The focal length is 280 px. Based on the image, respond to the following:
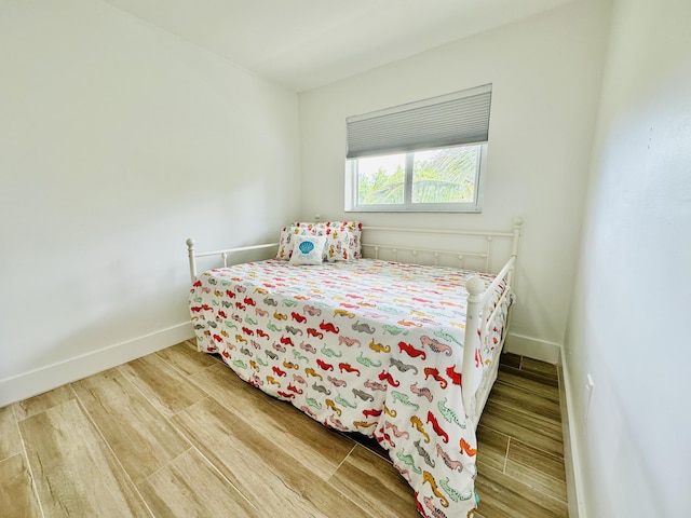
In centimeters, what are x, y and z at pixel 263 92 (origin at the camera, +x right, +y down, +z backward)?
(-76, -155, -262)

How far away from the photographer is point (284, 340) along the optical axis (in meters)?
1.48

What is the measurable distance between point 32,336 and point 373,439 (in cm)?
198

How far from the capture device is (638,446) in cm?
55

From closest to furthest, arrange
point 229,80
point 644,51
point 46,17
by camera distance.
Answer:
point 644,51, point 46,17, point 229,80

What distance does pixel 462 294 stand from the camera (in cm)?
151

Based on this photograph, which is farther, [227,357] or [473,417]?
[227,357]

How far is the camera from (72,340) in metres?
1.75

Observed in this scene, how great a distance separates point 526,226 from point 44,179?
115 inches

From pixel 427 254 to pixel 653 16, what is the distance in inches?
66.0

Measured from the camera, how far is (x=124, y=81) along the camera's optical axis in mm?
1806

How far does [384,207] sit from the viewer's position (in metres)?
2.58

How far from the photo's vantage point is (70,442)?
130 cm

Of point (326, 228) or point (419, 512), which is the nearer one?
point (419, 512)

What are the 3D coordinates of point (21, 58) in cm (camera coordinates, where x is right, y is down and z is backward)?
(-168, -104, -146)

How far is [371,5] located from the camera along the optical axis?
5.48 feet

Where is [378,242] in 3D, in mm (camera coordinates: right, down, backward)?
(302, -154, -2586)

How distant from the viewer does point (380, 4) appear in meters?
1.66

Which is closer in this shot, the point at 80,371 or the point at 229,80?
the point at 80,371

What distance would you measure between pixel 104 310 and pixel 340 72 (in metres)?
2.59

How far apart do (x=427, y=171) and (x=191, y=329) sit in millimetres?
2357

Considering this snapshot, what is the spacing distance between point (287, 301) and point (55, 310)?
1.44 meters

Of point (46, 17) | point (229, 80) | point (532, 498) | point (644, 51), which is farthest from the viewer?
point (229, 80)
